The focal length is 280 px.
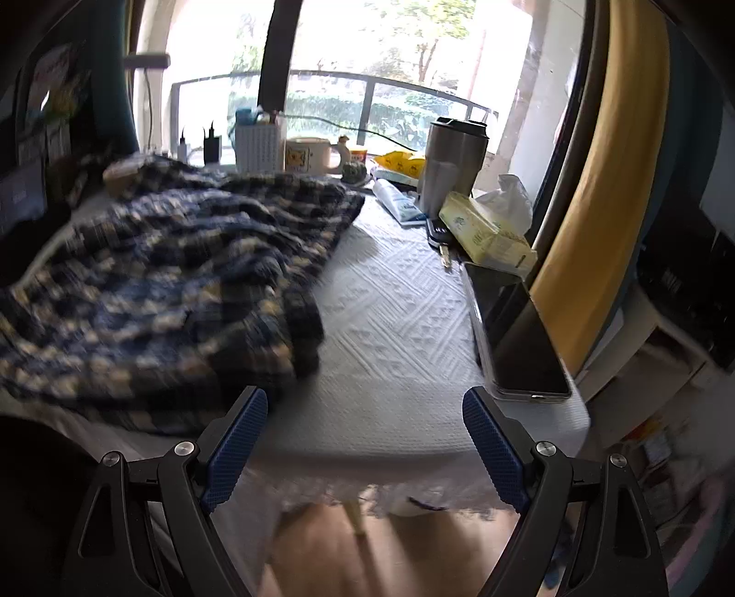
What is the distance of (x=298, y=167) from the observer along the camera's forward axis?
496mm

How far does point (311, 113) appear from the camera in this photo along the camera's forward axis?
64.60 inches

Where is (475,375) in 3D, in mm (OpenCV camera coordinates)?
(82, 46, 196)

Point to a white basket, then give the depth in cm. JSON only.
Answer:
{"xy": [260, 145], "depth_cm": 44.4}

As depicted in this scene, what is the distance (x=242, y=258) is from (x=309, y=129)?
2.06 metres

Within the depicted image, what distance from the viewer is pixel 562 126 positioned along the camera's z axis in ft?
1.71

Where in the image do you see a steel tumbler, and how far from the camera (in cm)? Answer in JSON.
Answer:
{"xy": [454, 160], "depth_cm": 32.6}

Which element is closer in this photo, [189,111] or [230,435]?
[230,435]

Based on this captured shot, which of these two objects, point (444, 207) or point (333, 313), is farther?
point (444, 207)

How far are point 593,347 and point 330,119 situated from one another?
6.752 feet

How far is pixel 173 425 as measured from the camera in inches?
4.80

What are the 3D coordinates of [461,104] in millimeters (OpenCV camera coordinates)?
(726, -1578, 1598)

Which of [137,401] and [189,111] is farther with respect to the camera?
[189,111]

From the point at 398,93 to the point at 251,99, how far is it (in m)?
1.08

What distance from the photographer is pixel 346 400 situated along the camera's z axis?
0.17m

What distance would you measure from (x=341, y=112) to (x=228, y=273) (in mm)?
2051

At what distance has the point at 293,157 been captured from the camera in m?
0.48

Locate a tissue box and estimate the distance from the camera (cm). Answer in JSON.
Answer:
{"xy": [487, 234], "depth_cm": 27.3}

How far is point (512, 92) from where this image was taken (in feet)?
4.45

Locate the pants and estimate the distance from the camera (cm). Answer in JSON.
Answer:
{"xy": [174, 274], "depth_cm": 22.9}

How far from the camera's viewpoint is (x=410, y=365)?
0.648ft
